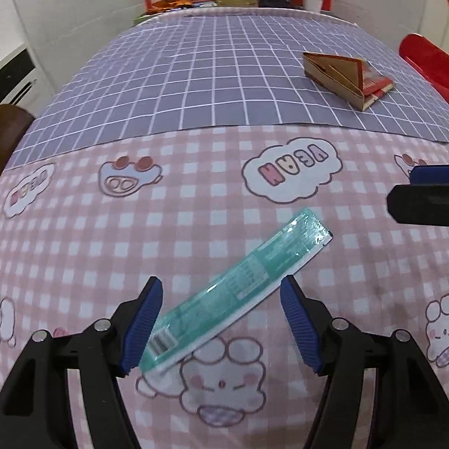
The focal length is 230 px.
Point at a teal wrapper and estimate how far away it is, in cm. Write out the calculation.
Location: (239, 285)
Edges: (217, 277), (245, 314)
Size in pixels = sqrt((245 - 217)^2 + (314 - 277)^2) = 46 px
Real size ≈ 2.9 cm
Distance from the camera = focal length * real size / size in pixels = 230 * 2.9 / 46 = 14.5 cm
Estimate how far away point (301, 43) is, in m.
0.34
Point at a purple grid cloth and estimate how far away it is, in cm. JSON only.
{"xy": [201, 85], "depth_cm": 26.0}
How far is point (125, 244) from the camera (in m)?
0.16
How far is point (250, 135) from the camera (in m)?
0.21
